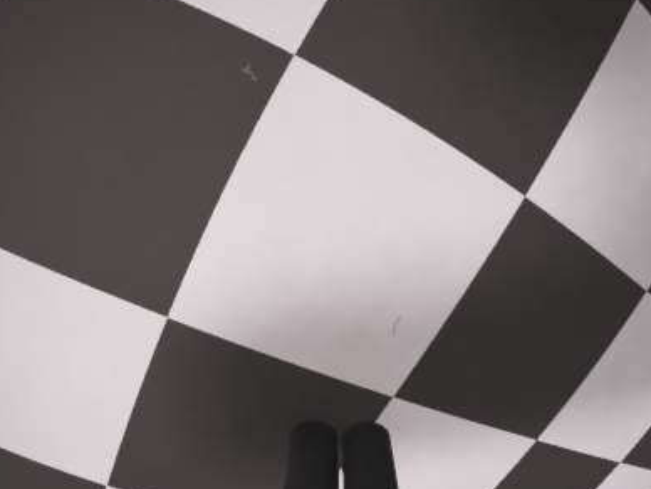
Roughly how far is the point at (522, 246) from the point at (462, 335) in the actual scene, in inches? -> 1.0 inches
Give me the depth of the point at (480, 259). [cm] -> 10.4 centimeters
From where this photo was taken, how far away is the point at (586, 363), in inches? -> 4.9 inches
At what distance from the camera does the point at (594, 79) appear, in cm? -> 9.3 centimeters
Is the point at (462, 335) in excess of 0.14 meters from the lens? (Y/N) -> N
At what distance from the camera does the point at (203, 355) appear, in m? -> 0.100 meters
